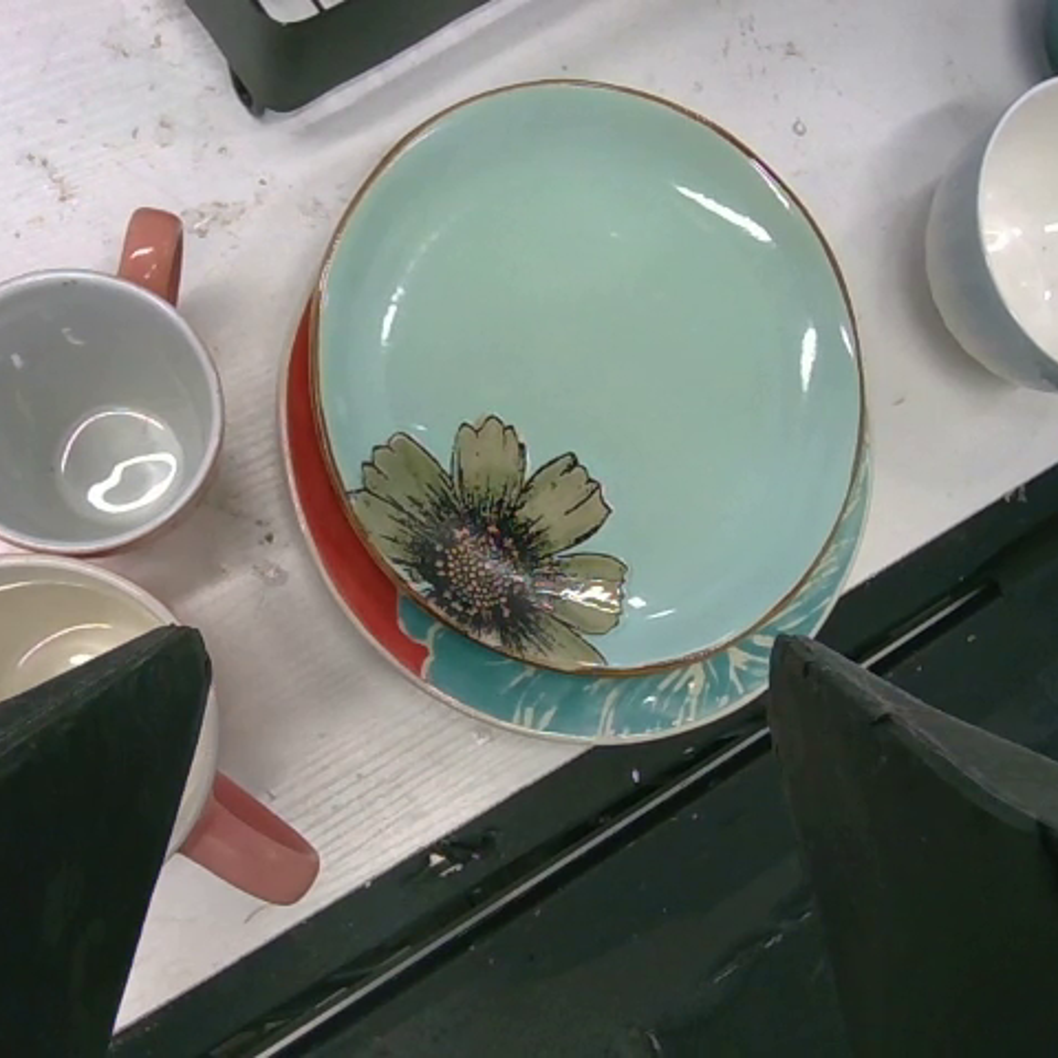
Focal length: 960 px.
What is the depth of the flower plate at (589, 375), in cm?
32.1
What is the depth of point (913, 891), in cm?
9.4
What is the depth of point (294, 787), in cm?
31.8
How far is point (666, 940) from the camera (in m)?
0.347
